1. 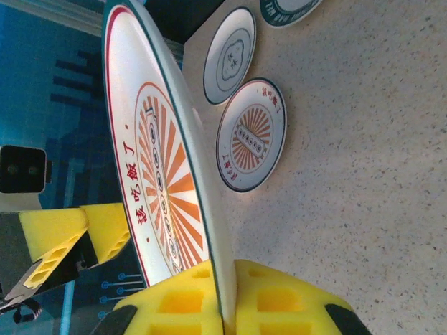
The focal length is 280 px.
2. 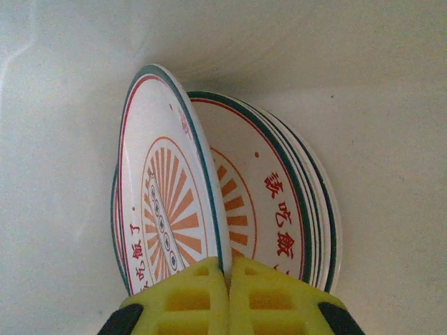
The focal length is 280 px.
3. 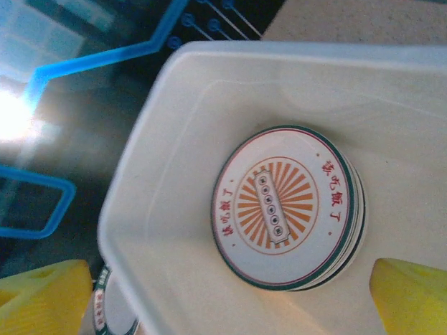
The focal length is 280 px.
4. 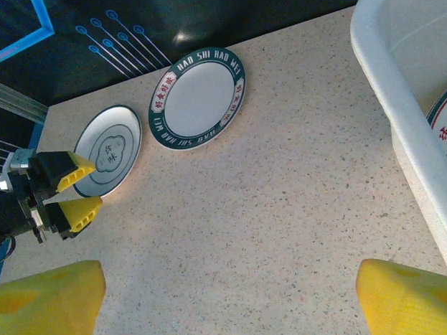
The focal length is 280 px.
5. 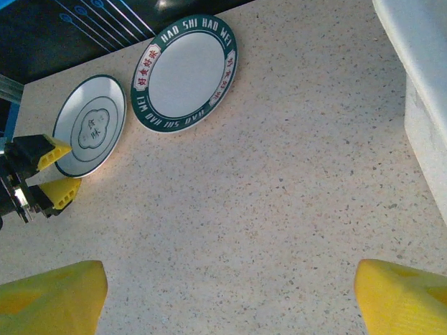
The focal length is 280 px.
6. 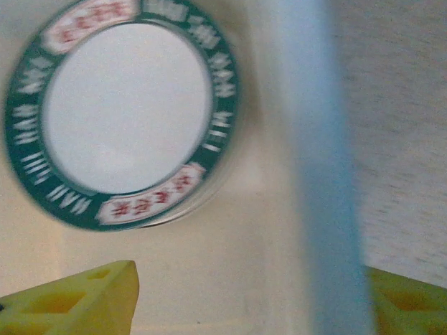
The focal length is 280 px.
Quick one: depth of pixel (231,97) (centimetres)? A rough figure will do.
The camera sees pixel (231,97) at a depth of 20 cm.
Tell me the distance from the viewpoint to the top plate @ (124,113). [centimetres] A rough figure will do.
Looking through the camera, the top plate @ (124,113) is about 22 cm away.
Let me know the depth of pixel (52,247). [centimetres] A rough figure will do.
The distance between the camera and pixel (52,247) comes out to 26 cm.
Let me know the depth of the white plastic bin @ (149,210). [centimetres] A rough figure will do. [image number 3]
The depth at the white plastic bin @ (149,210) is 33 cm.
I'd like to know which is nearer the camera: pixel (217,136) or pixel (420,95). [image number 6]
Of the two, pixel (217,136) and pixel (420,95), the one nearest the camera is pixel (217,136).
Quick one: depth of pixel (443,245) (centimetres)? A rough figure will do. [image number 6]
Measured from the camera, pixel (443,245) is 21 cm away.
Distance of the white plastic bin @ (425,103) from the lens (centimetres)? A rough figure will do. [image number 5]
Relative to the camera, the white plastic bin @ (425,103) sits at a depth of 11 cm.
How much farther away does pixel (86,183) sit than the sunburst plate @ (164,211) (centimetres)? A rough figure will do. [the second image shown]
Relative to the camera, pixel (86,183) is deeper than the sunburst plate @ (164,211) by 6 cm.
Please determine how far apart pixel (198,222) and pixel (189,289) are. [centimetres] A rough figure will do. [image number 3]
The segment joining pixel (198,222) and pixel (189,289) has a length of 12 cm.
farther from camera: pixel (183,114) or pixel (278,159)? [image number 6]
Between pixel (183,114) and pixel (278,159), the more distant from the lens is pixel (278,159).
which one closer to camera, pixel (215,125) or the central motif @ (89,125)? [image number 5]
Weighing pixel (215,125) against the central motif @ (89,125) for camera distance, the nearer is pixel (215,125).
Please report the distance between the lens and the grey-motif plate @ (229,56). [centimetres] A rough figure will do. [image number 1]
The grey-motif plate @ (229,56) lies at roughly 54 cm from the camera.
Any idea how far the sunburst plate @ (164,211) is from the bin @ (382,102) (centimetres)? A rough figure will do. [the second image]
The distance of the sunburst plate @ (164,211) from the bin @ (382,102) is about 14 cm.
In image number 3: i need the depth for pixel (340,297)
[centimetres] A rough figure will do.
In camera coordinates, pixel (340,297) has a depth of 28 cm.
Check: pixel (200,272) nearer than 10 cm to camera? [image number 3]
no
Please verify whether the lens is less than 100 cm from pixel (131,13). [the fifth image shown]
yes
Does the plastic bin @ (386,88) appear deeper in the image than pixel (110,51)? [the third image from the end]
no
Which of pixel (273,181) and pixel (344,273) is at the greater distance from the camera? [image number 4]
Seen from the camera, of pixel (273,181) and pixel (344,273) the further one is pixel (273,181).
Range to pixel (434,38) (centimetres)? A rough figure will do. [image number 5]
The camera is separated from pixel (434,38) by 11 cm.
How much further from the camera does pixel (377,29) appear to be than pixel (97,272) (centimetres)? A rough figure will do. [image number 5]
The depth offset of pixel (377,29) relative to pixel (97,272) is 21 cm.
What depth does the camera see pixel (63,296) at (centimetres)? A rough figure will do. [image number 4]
The estimated depth of pixel (63,296) from the camera is 7 cm.
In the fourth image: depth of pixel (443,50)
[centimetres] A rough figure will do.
Pixel (443,50) lies at roughly 22 cm from the camera.
